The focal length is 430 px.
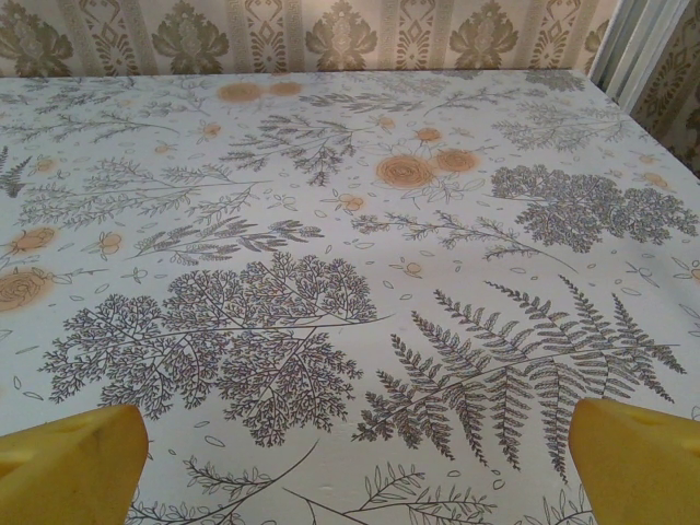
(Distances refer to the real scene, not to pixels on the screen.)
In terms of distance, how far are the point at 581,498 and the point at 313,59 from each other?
1.341 ft

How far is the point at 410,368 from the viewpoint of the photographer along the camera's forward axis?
0.195m

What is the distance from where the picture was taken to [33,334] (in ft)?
0.662

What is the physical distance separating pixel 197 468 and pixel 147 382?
0.047 meters

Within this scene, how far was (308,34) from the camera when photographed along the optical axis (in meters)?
0.403

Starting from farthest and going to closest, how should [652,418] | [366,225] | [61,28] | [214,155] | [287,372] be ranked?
[61,28], [214,155], [366,225], [287,372], [652,418]

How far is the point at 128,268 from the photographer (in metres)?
0.232

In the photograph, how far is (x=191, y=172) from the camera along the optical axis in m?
0.296

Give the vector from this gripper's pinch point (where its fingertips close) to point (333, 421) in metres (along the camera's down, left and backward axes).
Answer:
(0.031, 0.010, -0.084)

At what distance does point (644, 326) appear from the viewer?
21.5 centimetres

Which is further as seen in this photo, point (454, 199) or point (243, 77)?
point (243, 77)

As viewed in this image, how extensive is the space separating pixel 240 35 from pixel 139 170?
184 mm

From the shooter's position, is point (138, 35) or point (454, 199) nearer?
point (454, 199)

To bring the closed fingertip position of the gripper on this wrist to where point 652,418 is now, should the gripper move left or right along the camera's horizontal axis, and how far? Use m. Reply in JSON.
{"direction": "right", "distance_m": 0.055}

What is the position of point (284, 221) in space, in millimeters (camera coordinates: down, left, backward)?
(-25, 42, -263)

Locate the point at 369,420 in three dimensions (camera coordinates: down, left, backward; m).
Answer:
(0.066, -0.007, -0.178)

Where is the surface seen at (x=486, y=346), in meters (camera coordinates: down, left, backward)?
(0.040, -0.064, -0.205)

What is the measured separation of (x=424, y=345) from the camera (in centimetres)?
20.4

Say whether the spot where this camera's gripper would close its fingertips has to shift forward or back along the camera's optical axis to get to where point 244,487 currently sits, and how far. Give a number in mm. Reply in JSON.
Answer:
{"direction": "forward", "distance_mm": 65}

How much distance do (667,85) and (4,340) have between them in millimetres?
541

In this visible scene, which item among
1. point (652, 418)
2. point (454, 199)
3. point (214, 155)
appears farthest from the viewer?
point (214, 155)

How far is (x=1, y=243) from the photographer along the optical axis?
0.798 feet

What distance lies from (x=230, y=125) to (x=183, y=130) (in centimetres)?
3.6

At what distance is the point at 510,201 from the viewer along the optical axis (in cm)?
28.2

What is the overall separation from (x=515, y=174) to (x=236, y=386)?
23.6 centimetres

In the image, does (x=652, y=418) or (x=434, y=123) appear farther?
(x=434, y=123)

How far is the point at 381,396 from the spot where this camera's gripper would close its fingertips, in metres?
0.095
